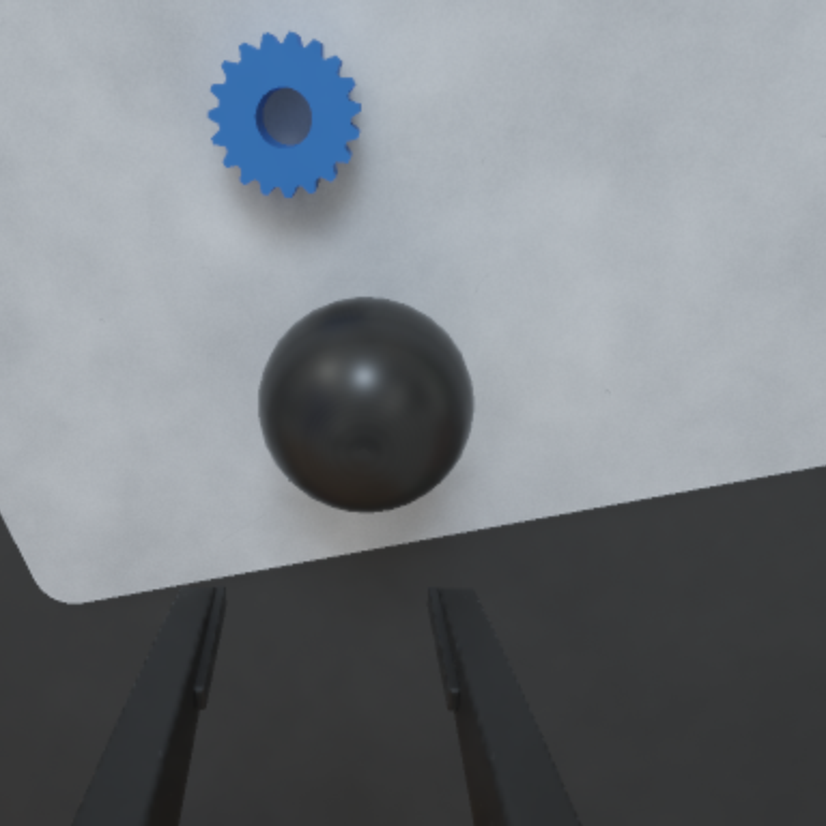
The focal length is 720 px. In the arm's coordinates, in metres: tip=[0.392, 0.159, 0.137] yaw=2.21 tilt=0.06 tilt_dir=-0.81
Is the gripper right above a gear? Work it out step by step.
Gear: at (250, 123)
Spot straight below the gripper: (336, 493)
Offset right in the image ≈ -0.024 m
Offset up in the image ≈ 0.081 m
Image right, in the arm's axes = (cos(yaw), sin(yaw)) = (cos(2.21), sin(2.21)) = (-0.597, 0.803)
Image up, in the arm's axes = (-sin(yaw), cos(yaw)) = (-0.803, -0.597)
Move = offset right * image right + offset up * image up = -0.024 * (-0.597, 0.803) + 0.081 * (-0.803, -0.597) = (-0.051, -0.068) m
New position = tip + move = (0.392, 0.159) + (-0.051, -0.068) = (0.341, 0.091) m
Distance to move = sqrt((-0.051)^2 + (-0.068)^2) = 0.085 m
Lined up (within 0.02 m)? 0.085 >= 0.02, so no
